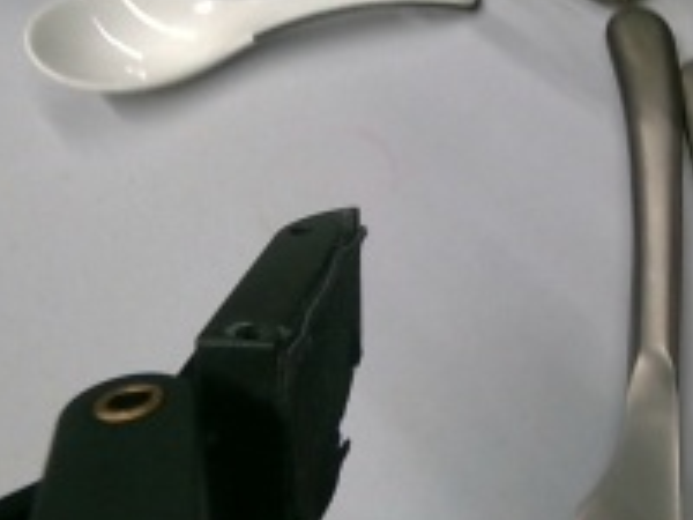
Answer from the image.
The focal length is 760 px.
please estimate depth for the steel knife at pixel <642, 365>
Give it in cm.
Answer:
Roughly 16.1 cm
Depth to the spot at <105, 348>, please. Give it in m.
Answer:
Roughly 0.207 m
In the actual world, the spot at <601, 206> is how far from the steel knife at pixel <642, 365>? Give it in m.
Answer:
Roughly 0.043 m
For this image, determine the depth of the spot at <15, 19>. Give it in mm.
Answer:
Roughly 284 mm
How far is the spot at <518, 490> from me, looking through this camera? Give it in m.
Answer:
Roughly 0.159 m
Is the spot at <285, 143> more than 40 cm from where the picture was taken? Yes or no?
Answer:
No
